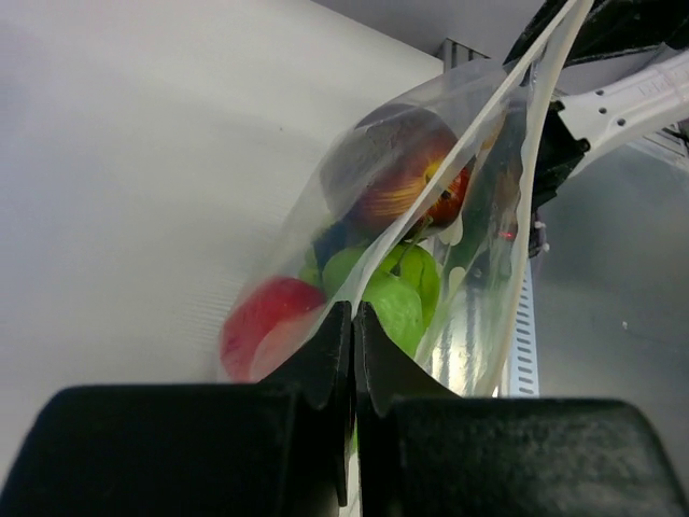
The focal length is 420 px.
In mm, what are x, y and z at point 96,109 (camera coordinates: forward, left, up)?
(391, 239, 141)

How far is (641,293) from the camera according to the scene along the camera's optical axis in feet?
1.859

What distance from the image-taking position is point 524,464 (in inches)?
1.19

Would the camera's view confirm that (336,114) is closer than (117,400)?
No

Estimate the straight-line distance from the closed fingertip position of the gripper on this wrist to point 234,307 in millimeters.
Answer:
226

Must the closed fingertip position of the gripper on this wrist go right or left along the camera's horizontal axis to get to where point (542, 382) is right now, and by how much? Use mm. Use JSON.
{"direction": "right", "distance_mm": 204}

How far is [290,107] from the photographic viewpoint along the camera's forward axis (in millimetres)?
480

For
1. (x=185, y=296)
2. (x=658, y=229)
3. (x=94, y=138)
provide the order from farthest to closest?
(x=658, y=229) > (x=94, y=138) > (x=185, y=296)

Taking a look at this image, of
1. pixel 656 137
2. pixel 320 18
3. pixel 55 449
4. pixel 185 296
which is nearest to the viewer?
pixel 55 449

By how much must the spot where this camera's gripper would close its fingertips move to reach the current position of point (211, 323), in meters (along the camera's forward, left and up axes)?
(0.199, 0.116, -0.034)

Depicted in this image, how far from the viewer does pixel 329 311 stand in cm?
13.3

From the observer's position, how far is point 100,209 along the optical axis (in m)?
0.355

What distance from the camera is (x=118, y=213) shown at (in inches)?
14.13

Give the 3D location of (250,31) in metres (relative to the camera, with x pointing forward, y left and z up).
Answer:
(0.508, 0.121, 0.277)

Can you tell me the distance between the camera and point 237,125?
17.44 inches

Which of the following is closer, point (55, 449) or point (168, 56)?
point (55, 449)

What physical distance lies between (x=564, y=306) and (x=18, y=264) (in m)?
0.548

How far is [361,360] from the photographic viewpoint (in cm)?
9.4

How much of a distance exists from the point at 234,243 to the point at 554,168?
11.75 inches

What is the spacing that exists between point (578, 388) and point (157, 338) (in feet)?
1.417

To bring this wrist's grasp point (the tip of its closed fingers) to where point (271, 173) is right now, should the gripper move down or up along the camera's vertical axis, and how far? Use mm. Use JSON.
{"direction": "up", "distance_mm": 107}

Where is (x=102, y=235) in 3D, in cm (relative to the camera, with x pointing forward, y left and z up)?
(34.7, 20.6, 2.0)

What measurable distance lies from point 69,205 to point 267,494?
394 millimetres

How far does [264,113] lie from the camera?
0.462m

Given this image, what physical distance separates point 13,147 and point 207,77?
0.642ft

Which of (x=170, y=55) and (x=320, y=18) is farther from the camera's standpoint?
(x=320, y=18)

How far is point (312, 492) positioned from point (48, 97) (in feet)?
1.500
